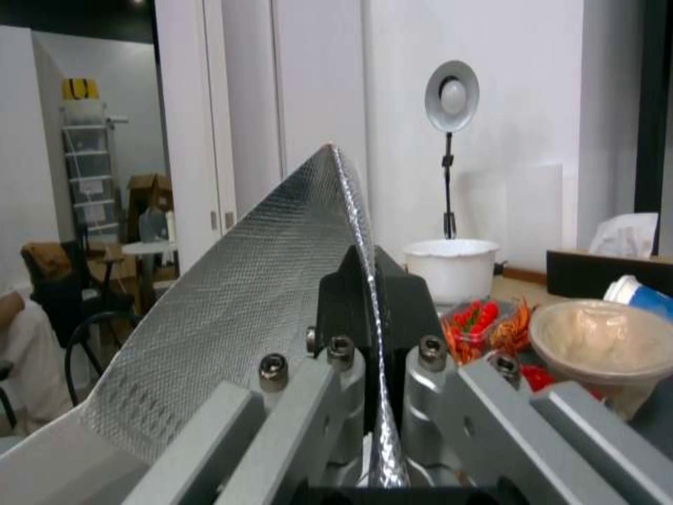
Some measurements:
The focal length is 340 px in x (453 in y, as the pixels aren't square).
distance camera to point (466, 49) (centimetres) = 107.8
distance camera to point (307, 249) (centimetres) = 16.9
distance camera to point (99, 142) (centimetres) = 351.0
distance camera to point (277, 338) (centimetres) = 17.8
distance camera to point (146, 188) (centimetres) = 413.4
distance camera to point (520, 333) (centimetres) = 54.1
